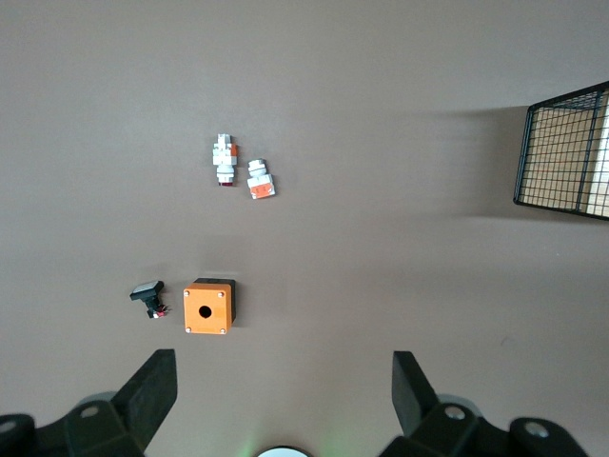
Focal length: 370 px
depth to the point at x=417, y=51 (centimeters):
58.1
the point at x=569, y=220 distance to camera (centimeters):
61.1
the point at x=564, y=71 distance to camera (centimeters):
57.3
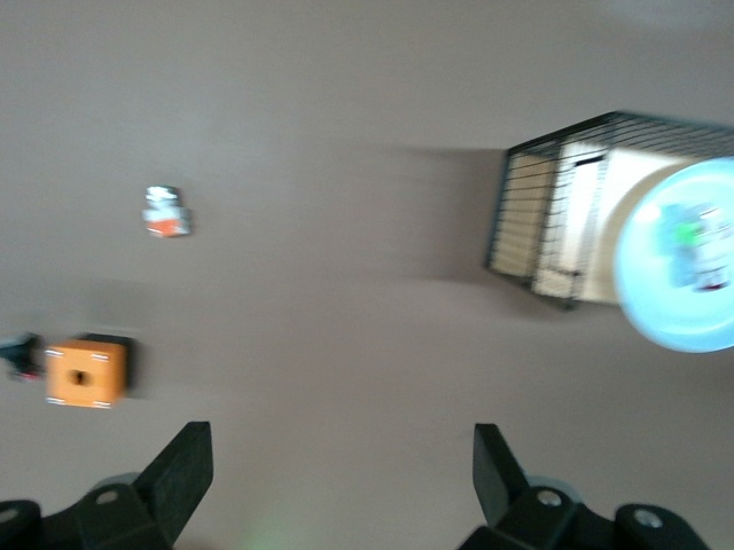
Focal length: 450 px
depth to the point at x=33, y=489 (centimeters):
65.9
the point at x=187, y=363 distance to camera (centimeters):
62.4
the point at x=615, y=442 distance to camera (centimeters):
64.7
